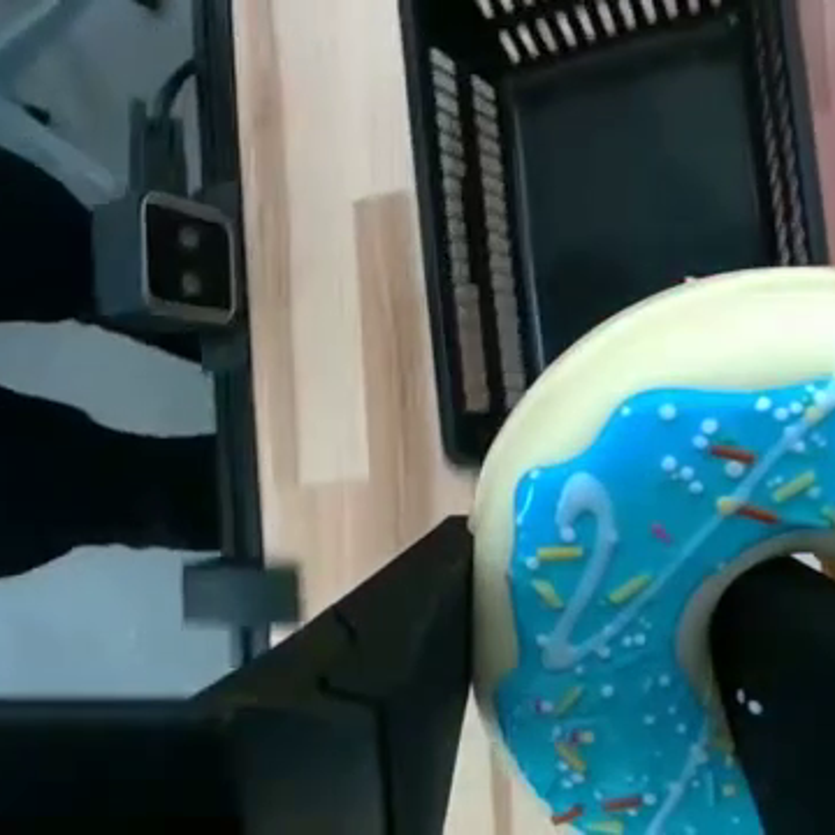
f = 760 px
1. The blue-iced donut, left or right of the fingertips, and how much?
21 millimetres to the right
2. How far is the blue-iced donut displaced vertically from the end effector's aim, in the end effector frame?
15 millimetres up
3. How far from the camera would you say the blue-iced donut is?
~82 millimetres
